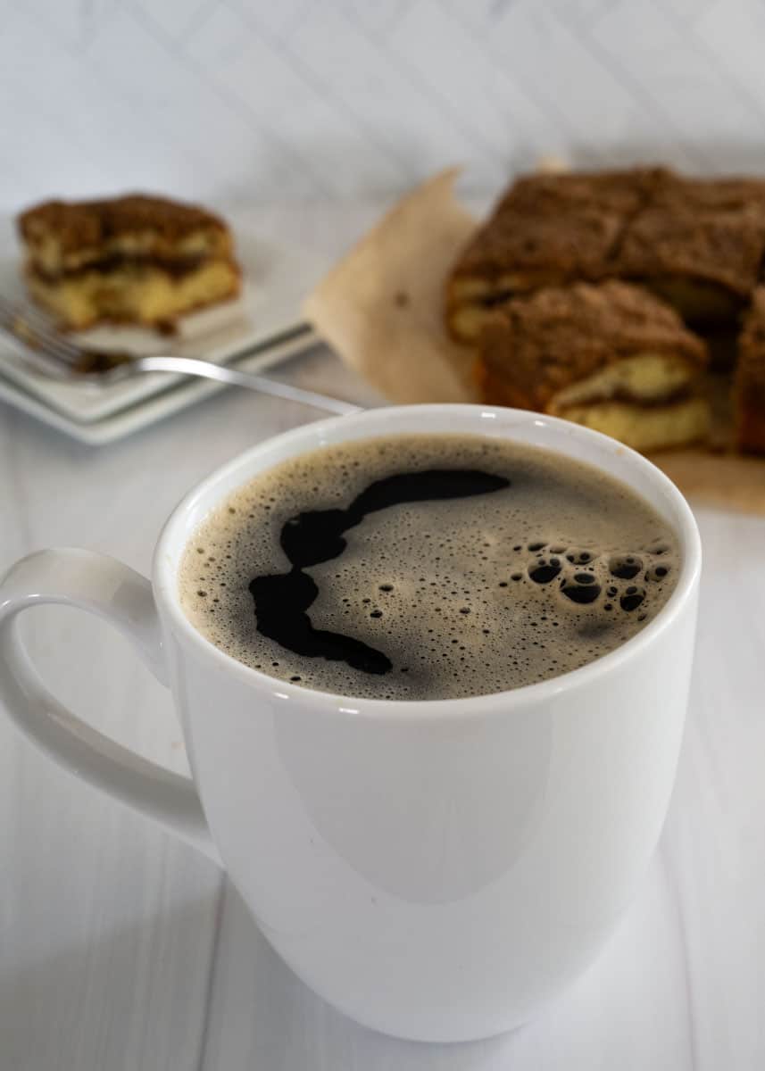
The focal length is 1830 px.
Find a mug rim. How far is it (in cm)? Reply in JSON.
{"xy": [422, 707], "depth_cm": 31.6}
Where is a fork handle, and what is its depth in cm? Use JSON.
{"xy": [242, 380], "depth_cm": 53.2}
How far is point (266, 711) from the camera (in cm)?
32.2
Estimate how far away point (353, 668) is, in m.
0.336
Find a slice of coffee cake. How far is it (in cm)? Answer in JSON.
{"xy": [598, 363], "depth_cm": 54.1}
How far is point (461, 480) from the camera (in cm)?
37.3
